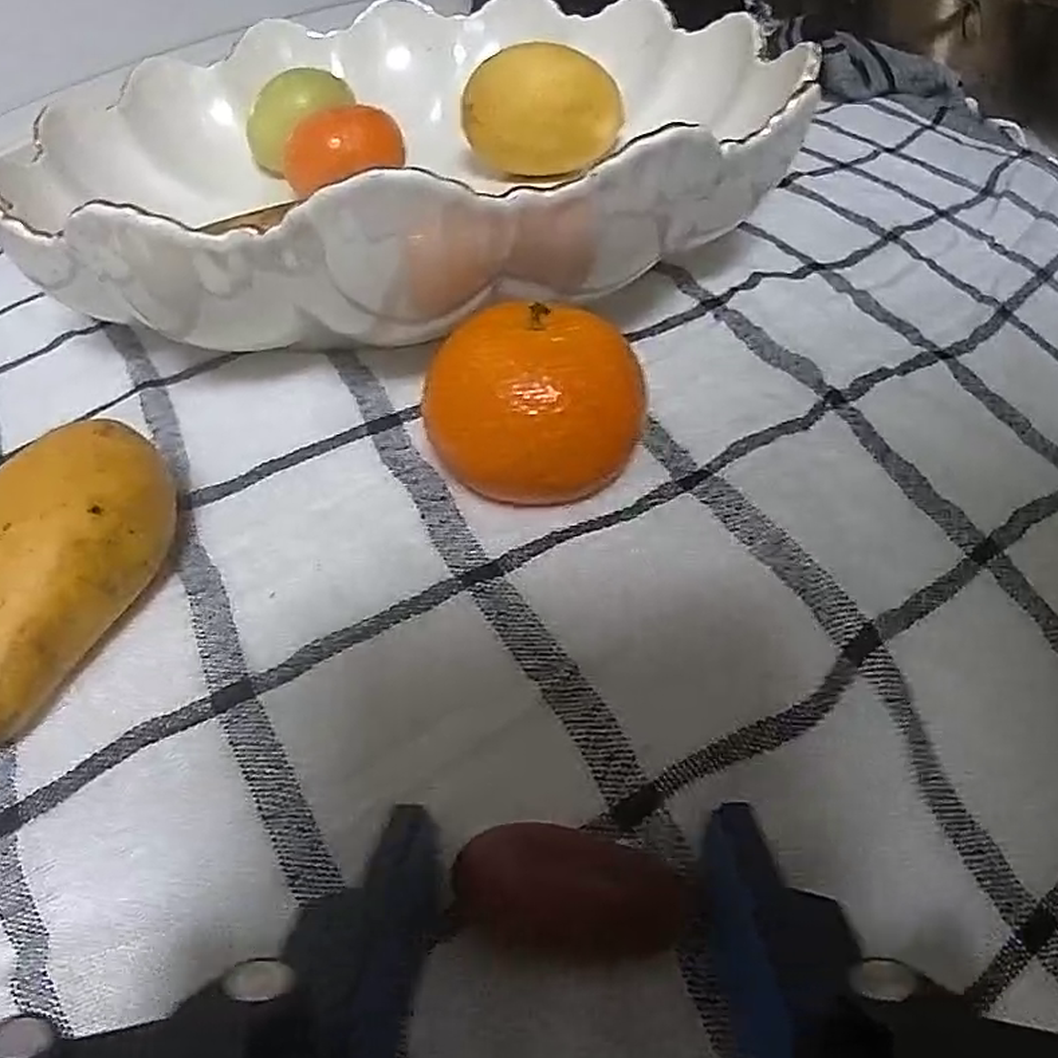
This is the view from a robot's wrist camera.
Operator: whats closer to the camera the orange @ (534, 401) or the yellow fruit @ (541, 109)
A) the orange
B) the yellow fruit
Robot: A
Operator: Does the orange @ (534, 401) measure less than 8 cm from side to side?
A) Yes
B) No
Robot: A
Operator: which of the checked cloth @ (846, 565) and the green fruit @ (295, 111) does the camera see from farther away
A) the green fruit
B) the checked cloth
Robot: A
Operator: Say which is nearer to the lens: the white scalloped bowl @ (255, 270) or the small dark red fruit @ (565, 888).
A) the small dark red fruit
B) the white scalloped bowl
Robot: A
Operator: The orange @ (534, 401) from the yellow fruit @ (541, 109), distance?
A) 16.8 cm
B) 11.9 cm
Robot: A
Operator: How far off is the mango @ (40, 592) from whoever took this picture?
A) 13.2 cm
B) 20.6 cm
Robot: A
